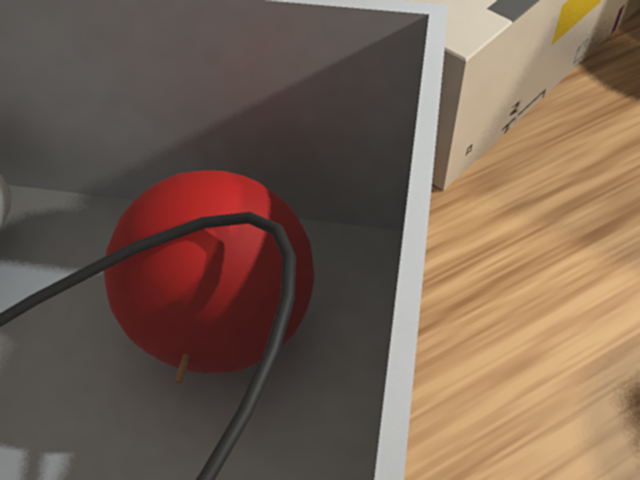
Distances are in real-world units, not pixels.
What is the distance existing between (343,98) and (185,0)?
0.221 ft

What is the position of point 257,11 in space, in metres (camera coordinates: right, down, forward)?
(-0.022, -0.079, 0.263)

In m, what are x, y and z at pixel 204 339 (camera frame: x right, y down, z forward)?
(-0.039, 0.034, 0.257)

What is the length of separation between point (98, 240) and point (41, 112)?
6.1 centimetres

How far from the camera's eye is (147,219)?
0.845ft

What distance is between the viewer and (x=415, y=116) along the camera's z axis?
290mm

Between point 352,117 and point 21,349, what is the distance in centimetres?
16.4

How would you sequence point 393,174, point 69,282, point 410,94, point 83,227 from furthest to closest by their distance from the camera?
point 83,227 → point 393,174 → point 410,94 → point 69,282

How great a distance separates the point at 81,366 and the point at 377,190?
5.59 inches

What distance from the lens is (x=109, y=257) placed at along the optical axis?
248 mm

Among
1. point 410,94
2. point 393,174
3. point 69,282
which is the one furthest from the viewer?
point 393,174

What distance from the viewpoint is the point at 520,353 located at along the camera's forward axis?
311 mm

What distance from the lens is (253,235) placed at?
0.255m

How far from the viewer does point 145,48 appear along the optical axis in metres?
0.284

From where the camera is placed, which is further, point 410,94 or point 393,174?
point 393,174

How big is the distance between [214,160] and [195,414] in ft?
0.352

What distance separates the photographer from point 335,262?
33.6cm

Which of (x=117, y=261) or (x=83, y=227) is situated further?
(x=83, y=227)

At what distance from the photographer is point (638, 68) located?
16.35 inches

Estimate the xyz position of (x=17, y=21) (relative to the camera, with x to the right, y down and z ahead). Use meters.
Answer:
(-0.113, -0.081, 0.284)

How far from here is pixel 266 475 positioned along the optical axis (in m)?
0.279

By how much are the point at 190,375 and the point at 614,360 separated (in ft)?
0.560

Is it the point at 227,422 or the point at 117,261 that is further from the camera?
the point at 227,422
